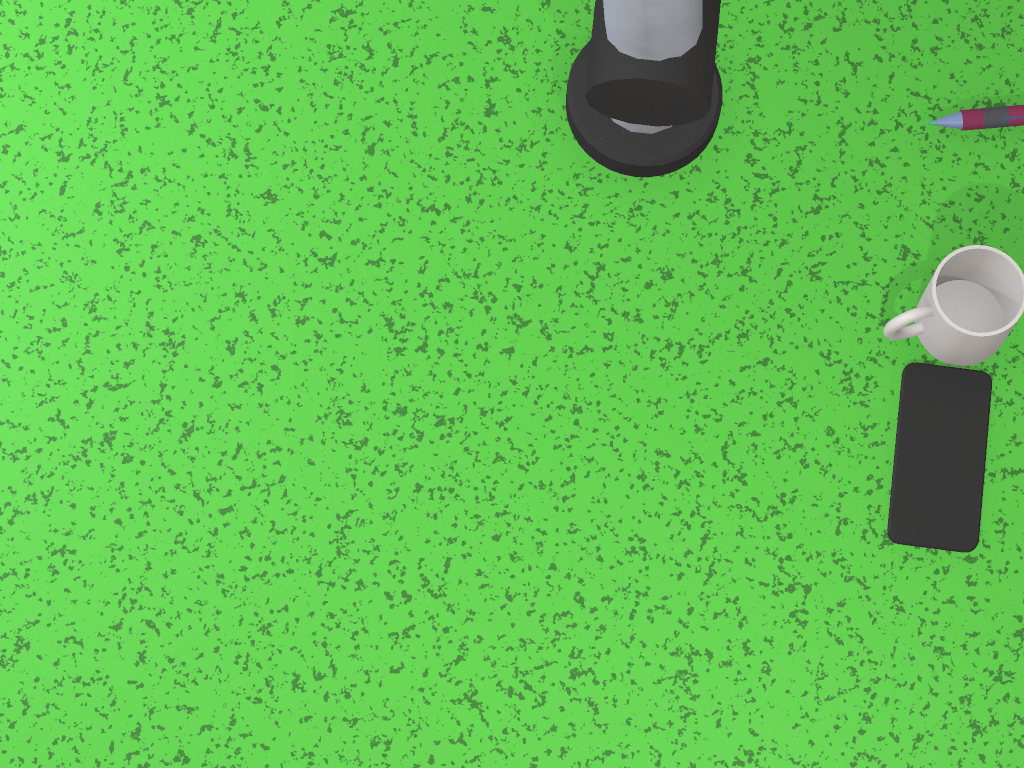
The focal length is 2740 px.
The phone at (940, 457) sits 2.22 m from the camera.
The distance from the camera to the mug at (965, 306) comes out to 2.26 m.
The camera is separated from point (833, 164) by 2.30 m.
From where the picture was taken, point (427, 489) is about 2.22 m away.
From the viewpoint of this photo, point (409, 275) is 2.26 m away.
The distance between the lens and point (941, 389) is 2.24 m.
